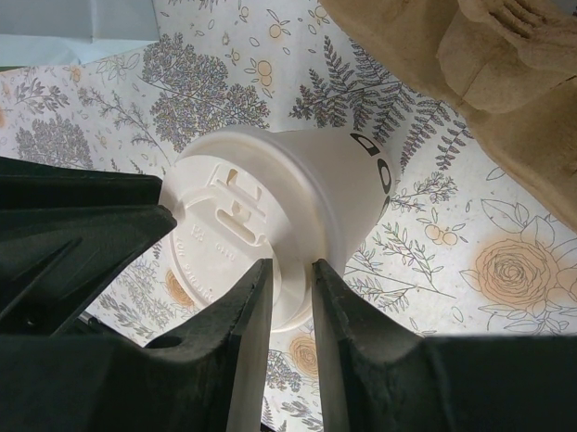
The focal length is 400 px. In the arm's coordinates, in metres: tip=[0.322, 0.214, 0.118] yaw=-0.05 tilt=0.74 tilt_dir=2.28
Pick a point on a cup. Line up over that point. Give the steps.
Cup: at (277, 196)
Spot straight below the gripper: (292, 263)
Error right in the picture ≈ -0.003 m
Error up in the picture ≈ 0.026 m
Picture right, in the arm's axes = (cos(yaw), sin(yaw)) = (cos(-0.05), sin(-0.05)) = (0.999, -0.050)
Picture up, in the arm's axes = (-sin(yaw), cos(yaw)) = (0.050, 0.999)
Move = error right · picture right + error up · picture up = -0.003 · (0.999, -0.050) + 0.026 · (0.050, 0.999) = (-0.002, 0.026) m
New position = tip + move = (0.322, 0.214) + (-0.002, 0.026) = (0.320, 0.240) m
Distance to move = √((-0.002)² + 0.026²) = 0.026 m
Lined up before moving (within 0.02 m)? 0.026 ≥ 0.02, so no
